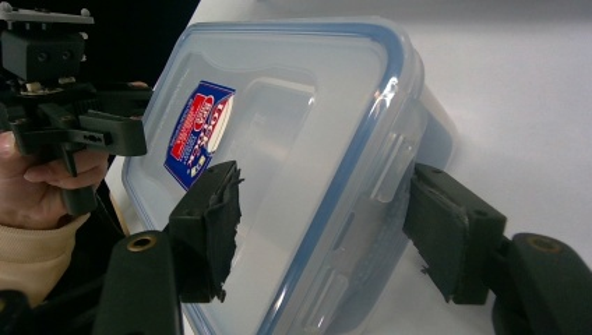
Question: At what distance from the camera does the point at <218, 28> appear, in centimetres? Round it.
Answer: around 17 cm

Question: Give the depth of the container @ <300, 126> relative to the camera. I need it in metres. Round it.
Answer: around 0.10 m

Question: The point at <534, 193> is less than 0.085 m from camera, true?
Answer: no

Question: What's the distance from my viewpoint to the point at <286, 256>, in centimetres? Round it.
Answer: around 9 cm

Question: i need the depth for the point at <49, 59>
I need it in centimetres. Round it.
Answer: around 21 cm

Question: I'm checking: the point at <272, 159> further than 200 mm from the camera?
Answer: no

